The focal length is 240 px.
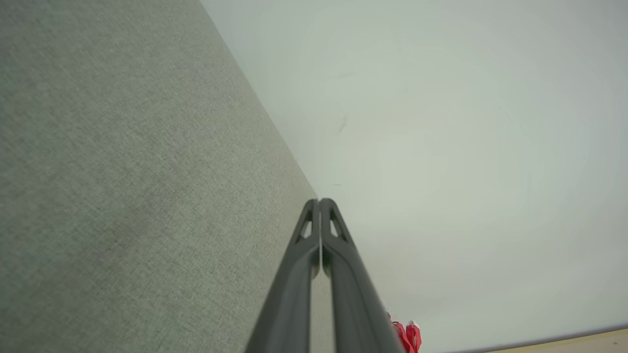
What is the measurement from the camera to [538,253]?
812 millimetres

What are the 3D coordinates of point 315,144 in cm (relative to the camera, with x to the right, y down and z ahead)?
(0.4, -11.1, 63.0)

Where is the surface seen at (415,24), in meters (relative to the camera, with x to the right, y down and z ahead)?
(0.208, -0.334, 0.484)

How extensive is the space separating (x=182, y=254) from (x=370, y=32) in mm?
538

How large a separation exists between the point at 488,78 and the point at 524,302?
0.98 meters

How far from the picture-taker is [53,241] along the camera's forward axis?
10.2cm

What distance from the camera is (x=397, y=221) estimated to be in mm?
762

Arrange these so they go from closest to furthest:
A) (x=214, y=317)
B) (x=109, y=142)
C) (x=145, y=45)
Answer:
(x=109, y=142), (x=214, y=317), (x=145, y=45)

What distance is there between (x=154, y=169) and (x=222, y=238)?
0.07 metres

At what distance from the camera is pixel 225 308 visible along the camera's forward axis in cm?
17.0

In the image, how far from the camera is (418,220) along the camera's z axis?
75.9cm

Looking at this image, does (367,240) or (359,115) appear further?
(367,240)

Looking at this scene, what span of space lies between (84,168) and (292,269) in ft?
0.43

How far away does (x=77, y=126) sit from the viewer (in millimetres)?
124

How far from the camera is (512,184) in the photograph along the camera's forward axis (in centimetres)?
67.6

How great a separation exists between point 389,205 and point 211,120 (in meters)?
0.61

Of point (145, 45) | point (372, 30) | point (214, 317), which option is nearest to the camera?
point (214, 317)

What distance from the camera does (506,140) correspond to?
0.61m

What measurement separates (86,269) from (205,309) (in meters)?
0.07

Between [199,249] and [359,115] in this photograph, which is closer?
[199,249]

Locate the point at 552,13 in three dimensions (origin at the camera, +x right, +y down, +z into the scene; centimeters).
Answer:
(48.4, -35.1, 45.1)

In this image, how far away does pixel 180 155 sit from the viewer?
0.591 feet

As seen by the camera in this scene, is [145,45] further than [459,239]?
No
